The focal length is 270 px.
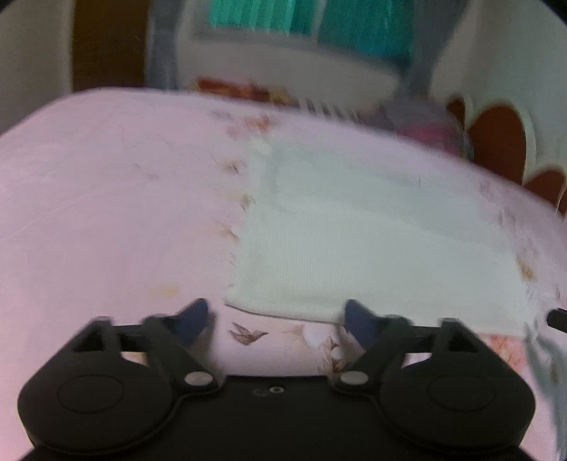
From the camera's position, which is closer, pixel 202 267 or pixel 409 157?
pixel 202 267

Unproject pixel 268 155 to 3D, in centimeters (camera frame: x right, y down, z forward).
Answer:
(-1.2, -11.4, 33.7)

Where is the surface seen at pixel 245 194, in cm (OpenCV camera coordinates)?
(-3.2, -4.7, 26.6)

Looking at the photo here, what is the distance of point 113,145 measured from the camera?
0.983ft

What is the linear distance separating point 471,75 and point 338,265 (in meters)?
2.084

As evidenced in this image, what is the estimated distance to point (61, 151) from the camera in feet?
0.877

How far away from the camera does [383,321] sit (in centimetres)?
9.8

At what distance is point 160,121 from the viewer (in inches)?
14.56

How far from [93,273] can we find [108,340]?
12.2cm

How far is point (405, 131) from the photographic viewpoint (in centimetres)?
124.3

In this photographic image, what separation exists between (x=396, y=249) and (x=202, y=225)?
18.7 centimetres

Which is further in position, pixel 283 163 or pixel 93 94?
pixel 93 94

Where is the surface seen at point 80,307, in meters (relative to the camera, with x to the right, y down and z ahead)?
(-0.135, 0.045, 0.141)

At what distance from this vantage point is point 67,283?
0.490 feet

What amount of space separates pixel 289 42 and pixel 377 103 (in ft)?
2.495

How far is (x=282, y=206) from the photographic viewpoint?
10.34 inches

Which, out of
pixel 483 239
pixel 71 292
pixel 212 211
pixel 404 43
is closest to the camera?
pixel 71 292

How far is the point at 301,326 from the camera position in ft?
0.560

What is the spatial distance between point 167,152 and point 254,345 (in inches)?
10.40

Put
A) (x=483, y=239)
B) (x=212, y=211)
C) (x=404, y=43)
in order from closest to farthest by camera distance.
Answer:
(x=212, y=211) < (x=483, y=239) < (x=404, y=43)

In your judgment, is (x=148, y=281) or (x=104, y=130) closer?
(x=148, y=281)

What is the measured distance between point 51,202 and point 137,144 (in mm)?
148

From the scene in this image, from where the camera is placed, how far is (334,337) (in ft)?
0.554
